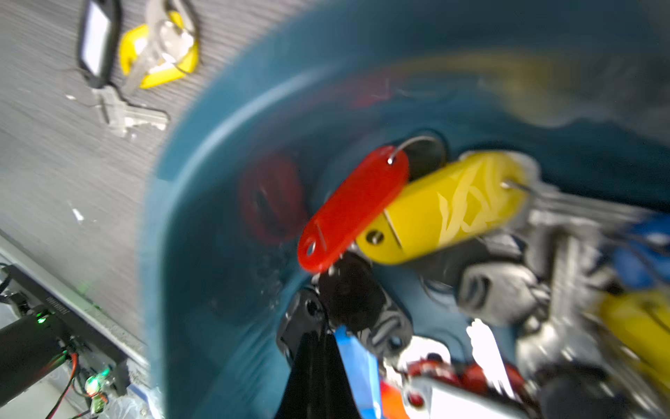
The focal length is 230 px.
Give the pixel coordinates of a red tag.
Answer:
(356, 207)

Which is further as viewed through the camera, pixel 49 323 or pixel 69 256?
pixel 49 323

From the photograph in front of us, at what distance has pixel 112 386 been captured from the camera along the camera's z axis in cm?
25.9

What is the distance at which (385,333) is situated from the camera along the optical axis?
0.10m

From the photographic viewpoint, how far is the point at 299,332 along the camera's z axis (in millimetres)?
102

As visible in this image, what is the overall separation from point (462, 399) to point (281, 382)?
0.272 feet

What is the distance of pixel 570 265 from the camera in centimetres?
7.0

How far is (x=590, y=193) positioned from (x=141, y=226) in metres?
0.23

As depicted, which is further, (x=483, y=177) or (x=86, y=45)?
(x=86, y=45)

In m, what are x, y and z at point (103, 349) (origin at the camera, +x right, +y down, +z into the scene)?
(-0.234, 0.137, 0.247)

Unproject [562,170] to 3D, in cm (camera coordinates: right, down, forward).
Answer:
(6.8, -1.1, 6.7)

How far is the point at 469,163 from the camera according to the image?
2.55 inches

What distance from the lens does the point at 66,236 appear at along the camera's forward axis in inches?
9.01

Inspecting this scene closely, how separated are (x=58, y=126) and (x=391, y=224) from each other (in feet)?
0.78

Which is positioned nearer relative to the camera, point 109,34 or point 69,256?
point 109,34

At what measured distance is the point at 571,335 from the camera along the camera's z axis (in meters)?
0.07

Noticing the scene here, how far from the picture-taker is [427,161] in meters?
0.08

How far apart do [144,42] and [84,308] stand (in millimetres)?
298

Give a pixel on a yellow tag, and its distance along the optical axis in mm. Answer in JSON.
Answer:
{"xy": [445, 206], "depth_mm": 67}
